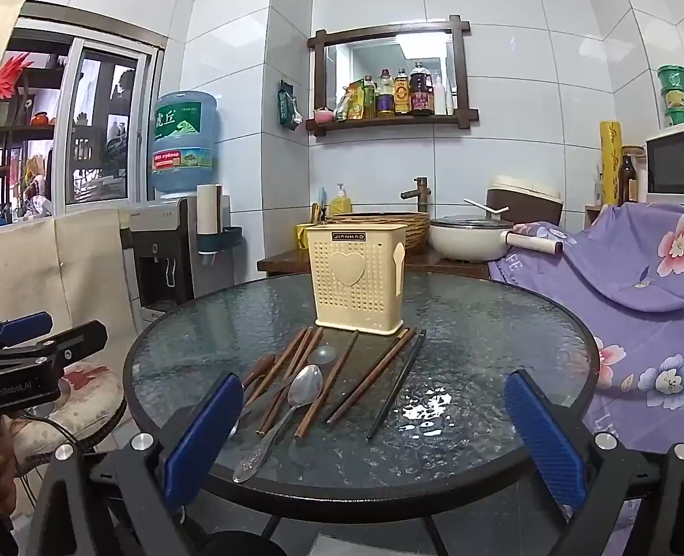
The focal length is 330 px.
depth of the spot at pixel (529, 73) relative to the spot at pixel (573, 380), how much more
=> ~76.2 cm.
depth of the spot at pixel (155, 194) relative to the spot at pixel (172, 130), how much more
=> ~24.2 cm.
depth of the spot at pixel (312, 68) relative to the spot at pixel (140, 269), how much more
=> ~27.1 cm.
